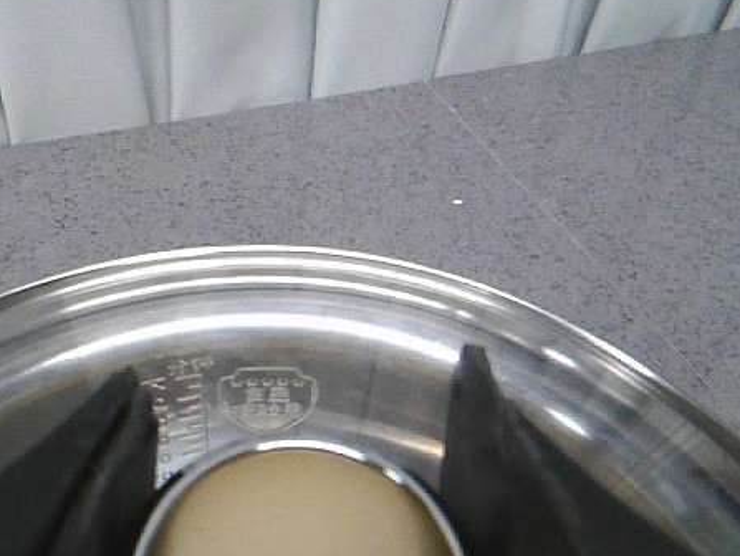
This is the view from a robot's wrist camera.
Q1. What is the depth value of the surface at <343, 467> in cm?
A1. 10.6 centimeters

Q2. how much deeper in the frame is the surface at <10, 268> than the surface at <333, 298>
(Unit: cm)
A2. 17.7 centimeters

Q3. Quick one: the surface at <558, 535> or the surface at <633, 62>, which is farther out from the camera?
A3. the surface at <633, 62>

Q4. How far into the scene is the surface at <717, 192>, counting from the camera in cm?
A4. 50.6 centimeters

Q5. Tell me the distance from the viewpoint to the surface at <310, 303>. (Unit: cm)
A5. 21.1 centimeters

